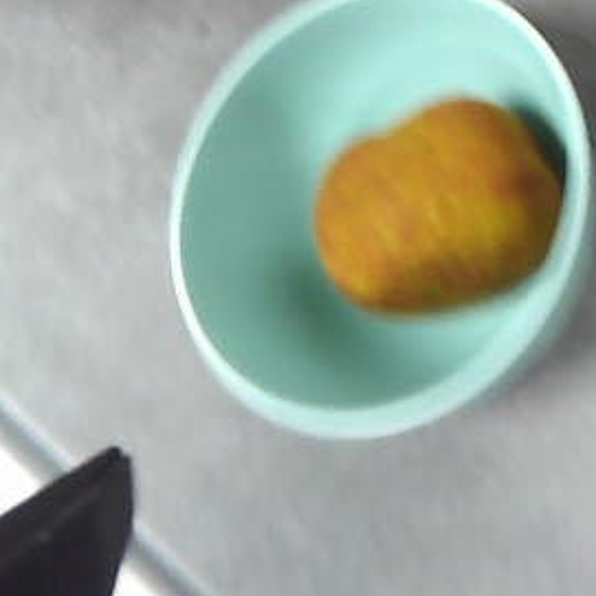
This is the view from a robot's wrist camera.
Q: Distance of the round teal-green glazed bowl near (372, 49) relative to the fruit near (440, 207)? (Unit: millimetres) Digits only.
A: 64
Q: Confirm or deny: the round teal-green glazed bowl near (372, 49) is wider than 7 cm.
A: yes
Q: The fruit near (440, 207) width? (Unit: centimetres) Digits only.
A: 7
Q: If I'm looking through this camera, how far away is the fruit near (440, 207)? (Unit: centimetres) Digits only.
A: 26
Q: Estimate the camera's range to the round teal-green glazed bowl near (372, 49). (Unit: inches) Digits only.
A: 12
